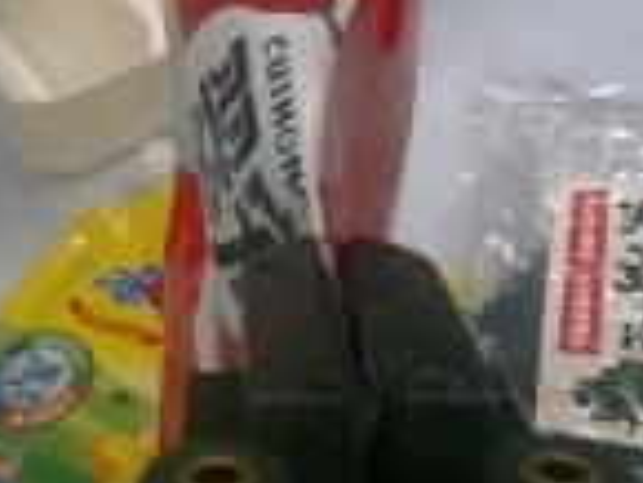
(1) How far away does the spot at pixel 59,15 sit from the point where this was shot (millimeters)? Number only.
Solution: 459
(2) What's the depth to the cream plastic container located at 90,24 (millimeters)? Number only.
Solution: 433
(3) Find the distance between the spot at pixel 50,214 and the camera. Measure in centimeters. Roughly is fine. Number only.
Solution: 39
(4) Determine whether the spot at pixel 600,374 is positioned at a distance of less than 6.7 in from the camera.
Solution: no
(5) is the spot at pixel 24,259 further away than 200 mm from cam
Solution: yes
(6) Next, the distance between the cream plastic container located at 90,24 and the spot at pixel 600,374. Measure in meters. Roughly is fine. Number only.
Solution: 0.27
